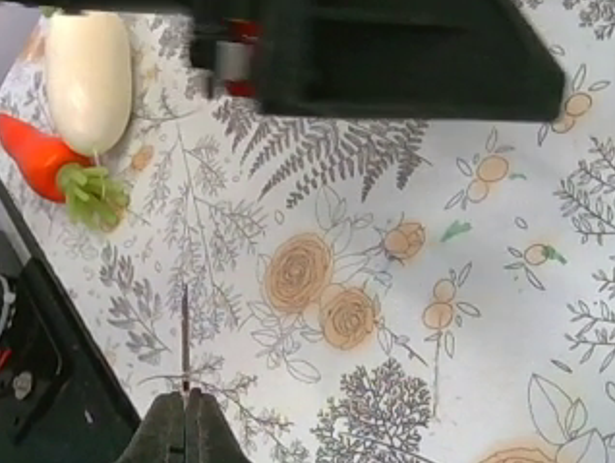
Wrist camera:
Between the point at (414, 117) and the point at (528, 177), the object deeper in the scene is the point at (528, 177).
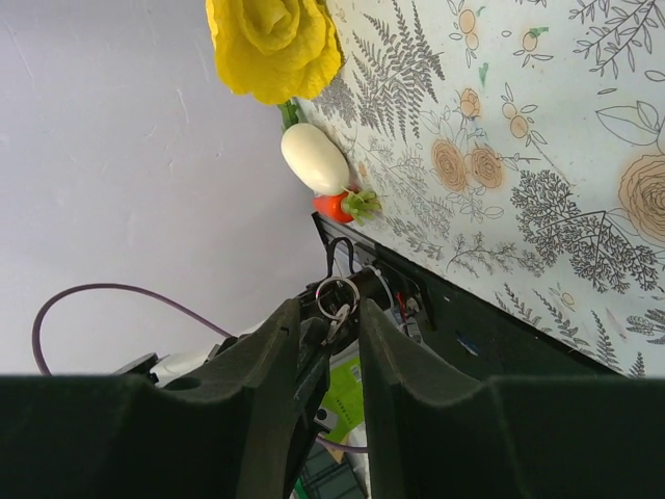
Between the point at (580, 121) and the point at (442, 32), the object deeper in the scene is the point at (442, 32).
